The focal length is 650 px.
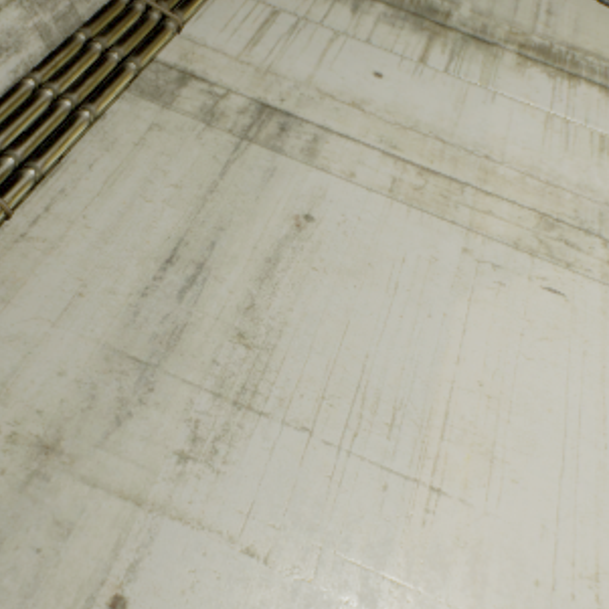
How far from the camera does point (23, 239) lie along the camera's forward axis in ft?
7.01

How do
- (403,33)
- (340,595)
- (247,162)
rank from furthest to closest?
(403,33) → (247,162) → (340,595)

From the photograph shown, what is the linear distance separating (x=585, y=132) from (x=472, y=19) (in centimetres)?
101

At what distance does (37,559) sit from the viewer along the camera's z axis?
155cm

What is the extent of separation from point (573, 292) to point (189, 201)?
155cm

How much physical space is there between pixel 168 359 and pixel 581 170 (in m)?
2.26

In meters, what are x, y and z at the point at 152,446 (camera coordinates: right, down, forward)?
(-0.44, 0.41, 1.82)

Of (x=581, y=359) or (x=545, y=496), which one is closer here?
(x=545, y=496)

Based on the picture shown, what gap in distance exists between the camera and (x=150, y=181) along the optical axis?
2.46m

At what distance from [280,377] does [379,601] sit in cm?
71

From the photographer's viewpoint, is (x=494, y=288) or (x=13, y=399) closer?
(x=13, y=399)

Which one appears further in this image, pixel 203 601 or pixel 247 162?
pixel 247 162

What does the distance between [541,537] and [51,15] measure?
2734 mm

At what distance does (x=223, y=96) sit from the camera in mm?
2900

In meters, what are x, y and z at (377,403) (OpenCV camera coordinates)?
(0.22, 0.32, 2.11)

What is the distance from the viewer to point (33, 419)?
176 cm

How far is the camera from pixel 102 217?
229 centimetres

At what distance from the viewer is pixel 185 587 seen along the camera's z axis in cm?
161

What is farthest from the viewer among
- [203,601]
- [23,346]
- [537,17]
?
[537,17]

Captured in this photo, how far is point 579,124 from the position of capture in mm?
3486

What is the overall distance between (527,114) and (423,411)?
1.96 meters

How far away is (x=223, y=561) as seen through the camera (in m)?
1.68

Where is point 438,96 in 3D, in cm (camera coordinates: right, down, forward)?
(64, -102, 333)
